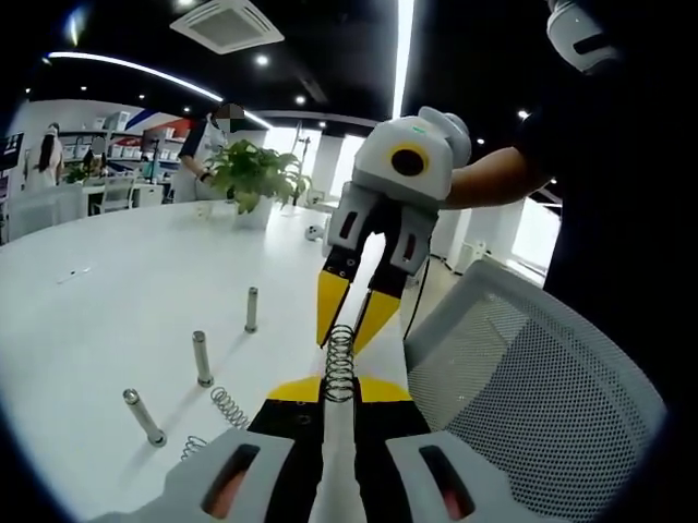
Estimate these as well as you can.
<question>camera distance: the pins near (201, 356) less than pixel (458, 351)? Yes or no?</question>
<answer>yes</answer>
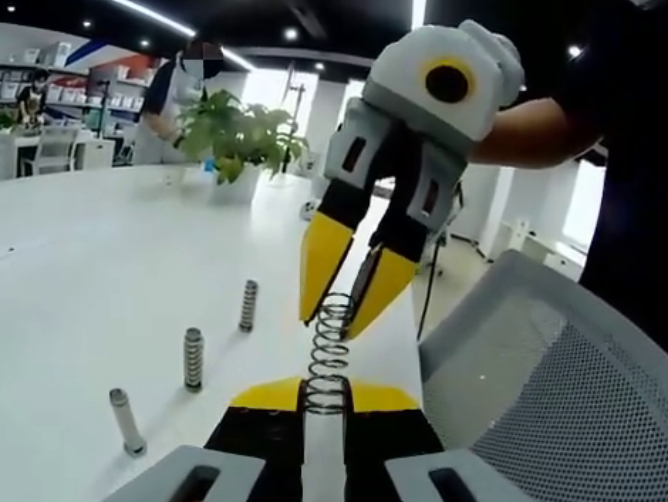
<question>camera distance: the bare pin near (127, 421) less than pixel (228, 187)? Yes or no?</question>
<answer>yes</answer>
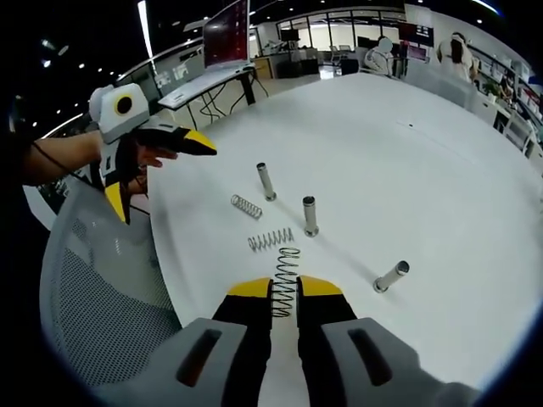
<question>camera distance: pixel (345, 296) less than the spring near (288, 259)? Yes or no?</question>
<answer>yes</answer>
